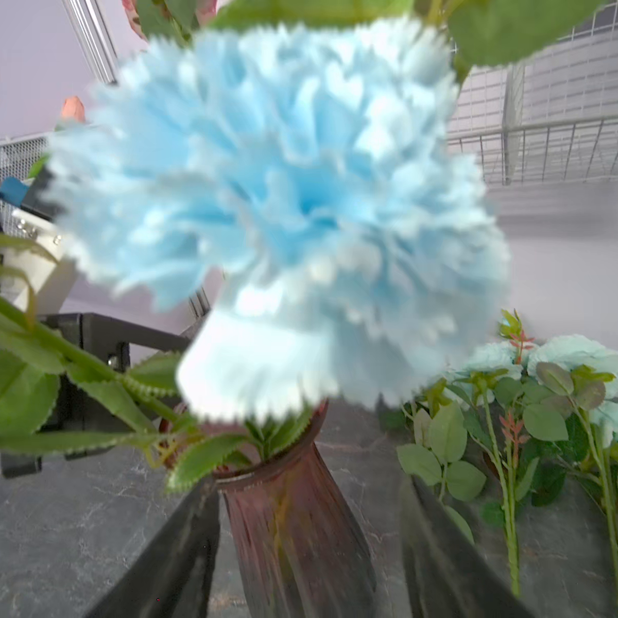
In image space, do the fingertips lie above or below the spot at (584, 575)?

above

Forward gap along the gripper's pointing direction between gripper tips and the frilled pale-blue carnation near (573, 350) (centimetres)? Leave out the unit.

21.8

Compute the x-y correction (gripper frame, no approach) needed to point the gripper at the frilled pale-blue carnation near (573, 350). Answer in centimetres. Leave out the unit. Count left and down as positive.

-25.7, 9.9

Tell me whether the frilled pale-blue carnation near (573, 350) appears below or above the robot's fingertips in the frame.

above

